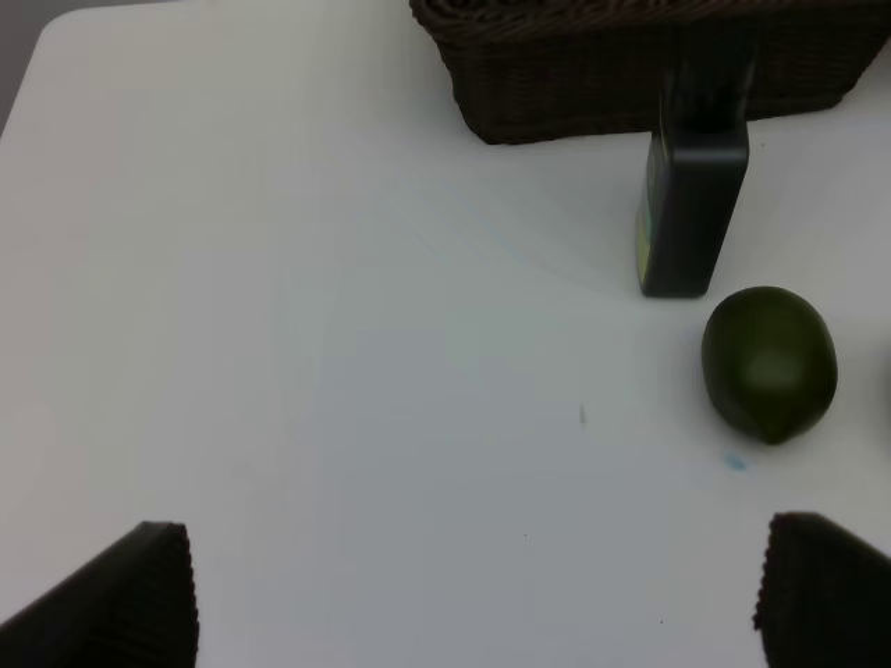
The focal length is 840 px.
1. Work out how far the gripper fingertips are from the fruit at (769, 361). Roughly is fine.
The fruit at (769, 361) is 11 in away.
